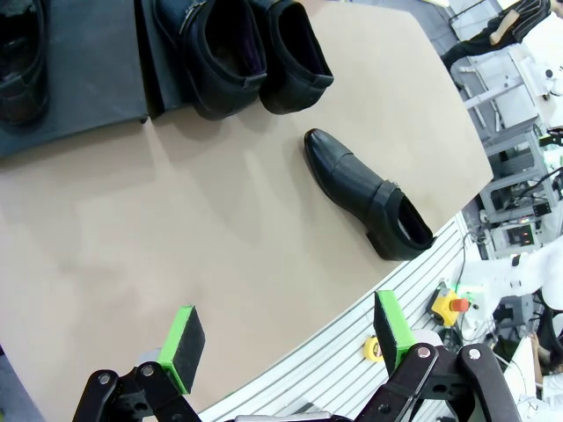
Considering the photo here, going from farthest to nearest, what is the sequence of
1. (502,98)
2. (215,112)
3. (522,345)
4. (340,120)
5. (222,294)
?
1. (502,98)
2. (522,345)
3. (340,120)
4. (222,294)
5. (215,112)

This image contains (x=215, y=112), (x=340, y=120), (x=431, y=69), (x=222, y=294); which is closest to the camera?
(x=215, y=112)

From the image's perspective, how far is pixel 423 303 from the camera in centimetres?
78.6

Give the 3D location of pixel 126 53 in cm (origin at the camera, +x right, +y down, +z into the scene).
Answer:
(-18.8, -19.6, 31.6)

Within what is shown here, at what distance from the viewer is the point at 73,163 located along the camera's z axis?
0.342 m

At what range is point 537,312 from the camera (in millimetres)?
2151

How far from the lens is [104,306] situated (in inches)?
13.09

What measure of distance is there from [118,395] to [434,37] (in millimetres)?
3891

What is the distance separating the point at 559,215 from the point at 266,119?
269.2 centimetres

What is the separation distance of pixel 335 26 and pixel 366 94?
178 mm

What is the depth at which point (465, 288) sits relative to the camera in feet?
2.691

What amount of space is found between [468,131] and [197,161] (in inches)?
31.61

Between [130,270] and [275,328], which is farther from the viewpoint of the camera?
[275,328]

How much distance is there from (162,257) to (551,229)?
291.1cm

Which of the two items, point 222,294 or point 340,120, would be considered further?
point 340,120

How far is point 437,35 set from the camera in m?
2.961

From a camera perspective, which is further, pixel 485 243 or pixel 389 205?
pixel 485 243

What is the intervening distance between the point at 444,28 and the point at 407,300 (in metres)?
3.888

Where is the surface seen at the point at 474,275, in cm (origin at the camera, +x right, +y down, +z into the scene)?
(56.1, 17.4, 81.7)

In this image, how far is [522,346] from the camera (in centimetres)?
86.4

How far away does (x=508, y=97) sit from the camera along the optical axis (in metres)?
3.177

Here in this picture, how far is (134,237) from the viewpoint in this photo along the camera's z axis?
0.367 metres

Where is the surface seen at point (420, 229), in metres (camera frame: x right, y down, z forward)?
(0.224, 0.020, 0.492)
